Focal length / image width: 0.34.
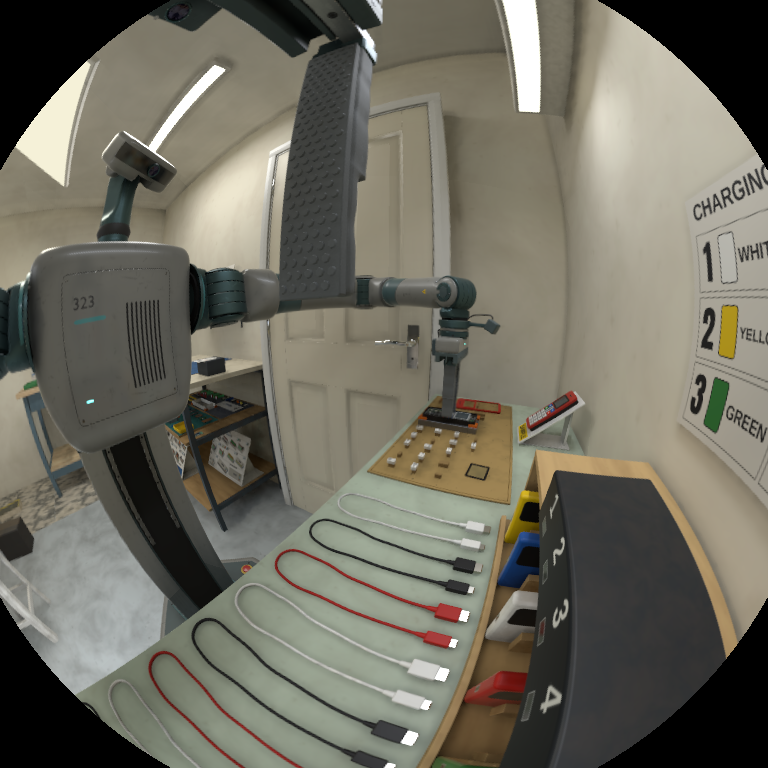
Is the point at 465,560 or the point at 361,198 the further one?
the point at 361,198

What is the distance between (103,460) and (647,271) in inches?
39.53

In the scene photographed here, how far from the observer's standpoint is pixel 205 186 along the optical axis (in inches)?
54.44

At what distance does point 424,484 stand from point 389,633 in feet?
0.809

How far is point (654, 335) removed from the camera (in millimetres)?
216

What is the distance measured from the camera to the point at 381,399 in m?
1.006

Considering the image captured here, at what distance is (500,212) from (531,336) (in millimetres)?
455

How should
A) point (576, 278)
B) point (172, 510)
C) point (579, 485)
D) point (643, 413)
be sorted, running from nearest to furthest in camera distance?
point (579, 485) < point (643, 413) < point (172, 510) < point (576, 278)

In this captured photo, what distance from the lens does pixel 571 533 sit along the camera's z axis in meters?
0.096

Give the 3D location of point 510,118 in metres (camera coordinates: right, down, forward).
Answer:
(0.494, -1.036, 0.568)

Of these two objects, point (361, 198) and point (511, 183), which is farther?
point (361, 198)

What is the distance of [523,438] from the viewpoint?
1.665 ft

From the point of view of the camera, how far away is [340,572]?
0.764ft

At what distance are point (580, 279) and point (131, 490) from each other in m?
1.246

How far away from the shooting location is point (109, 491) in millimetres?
308

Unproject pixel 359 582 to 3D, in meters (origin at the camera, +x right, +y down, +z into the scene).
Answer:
(-0.026, 0.207, 0.222)

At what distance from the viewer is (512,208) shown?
0.707 m

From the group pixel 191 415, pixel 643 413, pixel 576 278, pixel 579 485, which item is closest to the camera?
pixel 579 485

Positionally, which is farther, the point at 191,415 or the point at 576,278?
the point at 191,415

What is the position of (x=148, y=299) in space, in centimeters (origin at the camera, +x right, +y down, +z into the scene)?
(-35.0, -12.6, 26.9)

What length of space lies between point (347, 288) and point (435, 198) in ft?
2.872

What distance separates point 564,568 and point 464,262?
938 millimetres

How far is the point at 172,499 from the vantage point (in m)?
0.469
